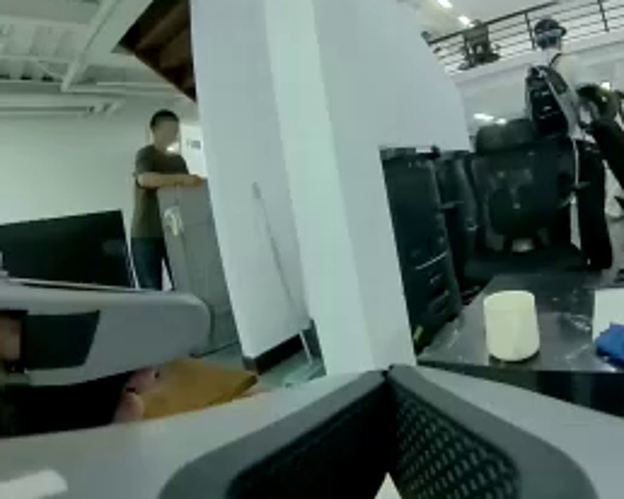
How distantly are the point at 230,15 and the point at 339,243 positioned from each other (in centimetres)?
160.0

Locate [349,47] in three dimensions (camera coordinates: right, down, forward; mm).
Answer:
(101, -645, 1058)

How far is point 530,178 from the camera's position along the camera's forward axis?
160.0cm

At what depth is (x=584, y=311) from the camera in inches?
23.31

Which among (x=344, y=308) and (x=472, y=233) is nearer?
(x=344, y=308)

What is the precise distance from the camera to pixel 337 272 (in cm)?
110.0

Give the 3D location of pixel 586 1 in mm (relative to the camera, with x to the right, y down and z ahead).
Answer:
(4470, -4122, 4108)

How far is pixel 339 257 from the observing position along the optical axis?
3.542ft

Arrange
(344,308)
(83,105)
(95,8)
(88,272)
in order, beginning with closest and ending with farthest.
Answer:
(88,272)
(344,308)
(95,8)
(83,105)

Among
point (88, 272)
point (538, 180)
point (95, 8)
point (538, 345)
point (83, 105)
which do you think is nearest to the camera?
point (538, 345)

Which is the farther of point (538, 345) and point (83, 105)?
point (83, 105)

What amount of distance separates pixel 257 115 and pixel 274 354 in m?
1.343

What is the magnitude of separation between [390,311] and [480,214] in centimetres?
90.7

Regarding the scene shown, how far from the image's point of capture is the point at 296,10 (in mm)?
984

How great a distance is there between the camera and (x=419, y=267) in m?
1.565

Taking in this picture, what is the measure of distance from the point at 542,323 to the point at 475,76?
6196 mm

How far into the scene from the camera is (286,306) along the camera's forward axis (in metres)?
2.119

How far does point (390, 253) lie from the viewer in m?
1.184

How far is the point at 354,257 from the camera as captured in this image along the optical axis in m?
1.054

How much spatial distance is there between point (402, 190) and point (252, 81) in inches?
43.73

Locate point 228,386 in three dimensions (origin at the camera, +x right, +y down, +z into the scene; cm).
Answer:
(-23.1, 37.0, 100.2)

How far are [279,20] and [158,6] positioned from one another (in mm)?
1934

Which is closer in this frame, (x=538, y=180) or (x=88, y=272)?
(x=88, y=272)
